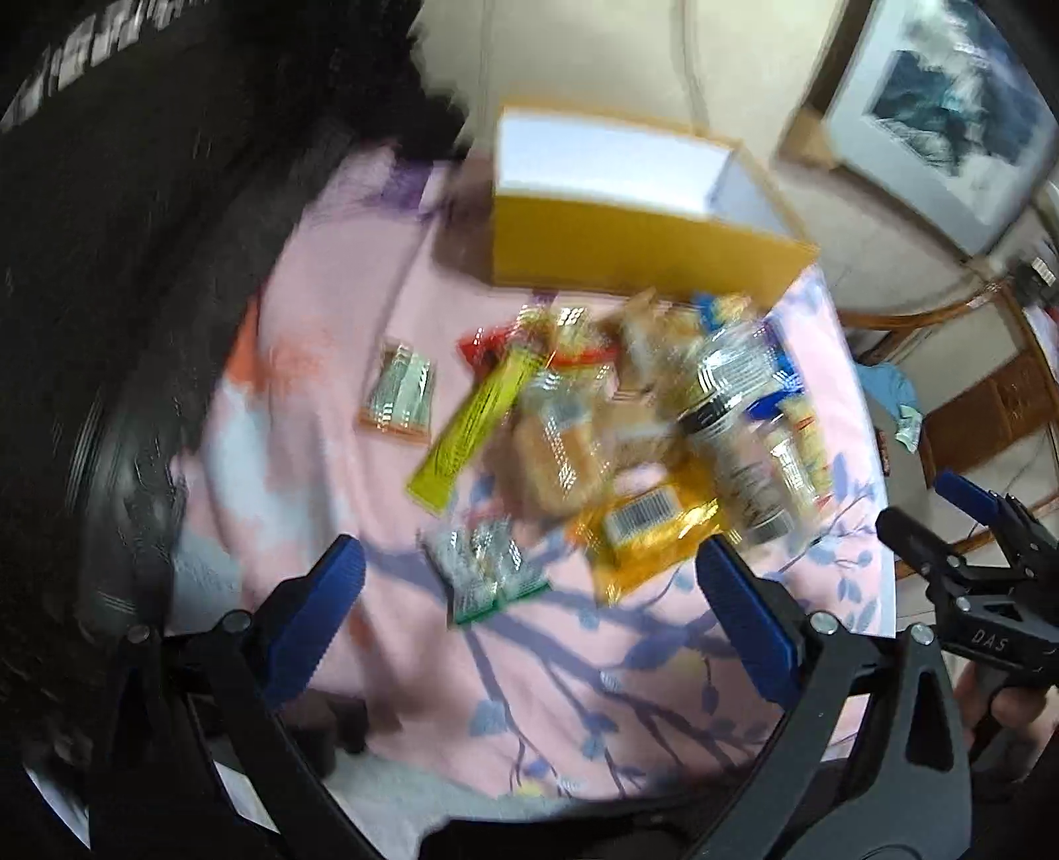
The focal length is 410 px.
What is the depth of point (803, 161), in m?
0.466
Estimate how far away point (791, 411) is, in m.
0.331
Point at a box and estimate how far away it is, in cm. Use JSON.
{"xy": [604, 204], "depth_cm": 29.0}
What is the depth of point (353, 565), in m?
0.101
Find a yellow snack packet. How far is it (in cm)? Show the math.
Position in the image: (483, 410)
Edge pixels: (420, 503), (526, 349)
Apparent size = sqrt((526 - 420)**2 + (503 - 349)**2) = 187 px
True size ~ 14.1 cm
Distance from the camera = focal length * true size / apparent size = 410 * 14.1 / 187 = 30.9 cm
